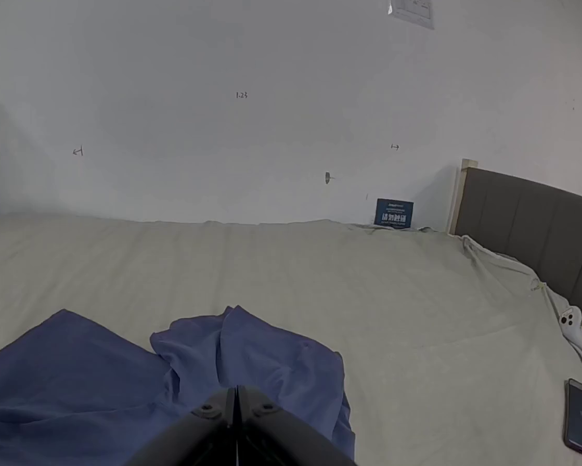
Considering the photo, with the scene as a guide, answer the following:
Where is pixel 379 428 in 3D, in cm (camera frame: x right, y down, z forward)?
(10.9, 21.3, 27.7)

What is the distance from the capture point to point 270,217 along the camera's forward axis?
3.708 feet

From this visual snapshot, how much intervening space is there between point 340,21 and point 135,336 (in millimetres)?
1214

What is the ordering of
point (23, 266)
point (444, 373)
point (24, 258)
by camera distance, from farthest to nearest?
1. point (24, 258)
2. point (23, 266)
3. point (444, 373)

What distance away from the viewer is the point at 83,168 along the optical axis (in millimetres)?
946

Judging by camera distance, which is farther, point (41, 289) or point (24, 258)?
point (24, 258)

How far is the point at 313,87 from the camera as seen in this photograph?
3.351ft

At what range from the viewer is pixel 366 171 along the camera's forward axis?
1144mm

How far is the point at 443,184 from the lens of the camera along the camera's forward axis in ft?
3.983

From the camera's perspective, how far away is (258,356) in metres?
0.324

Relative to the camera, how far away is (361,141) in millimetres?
1109

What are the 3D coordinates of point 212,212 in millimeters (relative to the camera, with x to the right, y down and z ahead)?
(-293, -78, 1086)

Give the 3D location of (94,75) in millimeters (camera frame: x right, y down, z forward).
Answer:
(-709, -627, 854)

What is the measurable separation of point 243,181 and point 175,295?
0.661 meters

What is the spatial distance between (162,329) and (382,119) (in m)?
1.074

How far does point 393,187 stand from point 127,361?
113.5cm

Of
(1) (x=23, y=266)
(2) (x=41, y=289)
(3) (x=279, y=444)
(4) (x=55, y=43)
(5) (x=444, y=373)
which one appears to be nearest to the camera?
(3) (x=279, y=444)

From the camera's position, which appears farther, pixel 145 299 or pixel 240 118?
pixel 240 118

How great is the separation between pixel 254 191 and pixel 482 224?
0.873 metres

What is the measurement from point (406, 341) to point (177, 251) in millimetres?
552

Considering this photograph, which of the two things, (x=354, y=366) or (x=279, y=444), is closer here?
(x=279, y=444)

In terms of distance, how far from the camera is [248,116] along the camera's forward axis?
3.325 ft

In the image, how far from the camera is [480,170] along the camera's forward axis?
1029 mm
